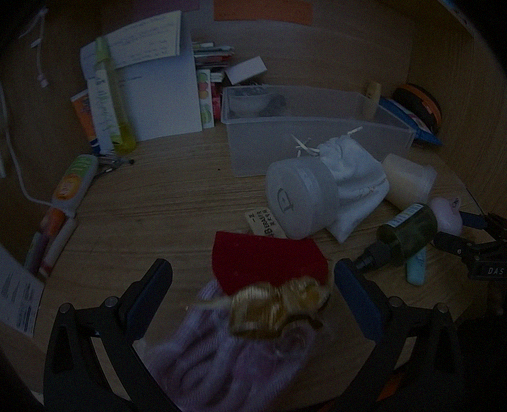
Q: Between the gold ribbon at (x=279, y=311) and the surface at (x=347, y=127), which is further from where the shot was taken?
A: The surface at (x=347, y=127)
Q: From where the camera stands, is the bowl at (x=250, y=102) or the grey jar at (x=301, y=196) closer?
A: The grey jar
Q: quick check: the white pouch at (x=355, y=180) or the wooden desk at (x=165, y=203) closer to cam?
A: The white pouch
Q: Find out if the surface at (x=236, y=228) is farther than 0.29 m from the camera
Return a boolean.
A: False
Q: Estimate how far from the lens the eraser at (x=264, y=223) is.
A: About 0.178 m
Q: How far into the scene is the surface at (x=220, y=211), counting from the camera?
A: About 0.191 m
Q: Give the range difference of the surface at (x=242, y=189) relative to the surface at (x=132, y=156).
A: About -0.059 m
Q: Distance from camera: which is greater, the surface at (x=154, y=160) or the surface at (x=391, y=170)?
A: The surface at (x=154, y=160)
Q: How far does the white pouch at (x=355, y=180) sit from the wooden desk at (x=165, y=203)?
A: About 0.188 m
